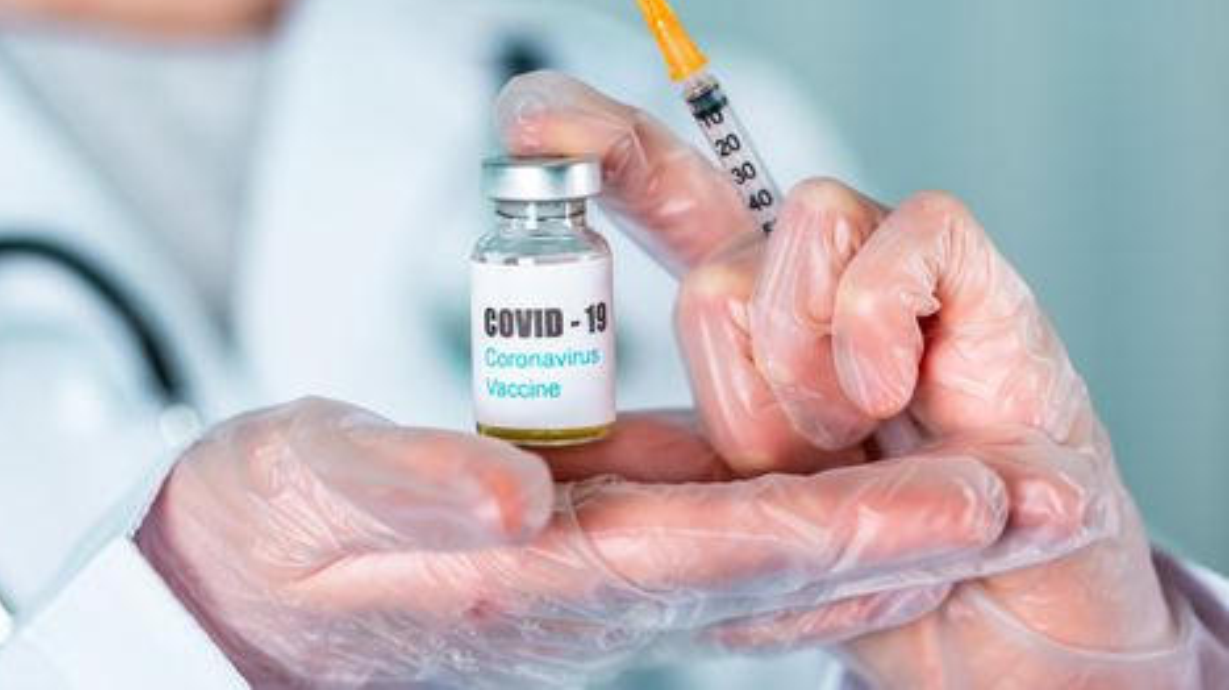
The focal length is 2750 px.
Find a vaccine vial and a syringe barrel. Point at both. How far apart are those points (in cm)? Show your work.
Vaccine vial: at (543, 306), depth ≈ 45.3 cm
Syringe barrel: at (732, 148), depth ≈ 48.6 cm
Offset in the image plane ≈ 4.3 cm
Depth offset = 48.6 - 45.3 = 3.3 cm
Distance = sqrt(offset in the image plane^2 + depth offset^2) = sqrt(4.3^2 + 3.3^2) = 5.4 cm
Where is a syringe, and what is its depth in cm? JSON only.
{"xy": [706, 101], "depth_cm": 48.0}
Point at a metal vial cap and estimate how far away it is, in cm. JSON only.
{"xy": [540, 177], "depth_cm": 45.2}
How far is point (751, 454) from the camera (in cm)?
47.7
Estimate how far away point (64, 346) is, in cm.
57.9
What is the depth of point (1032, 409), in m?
0.461
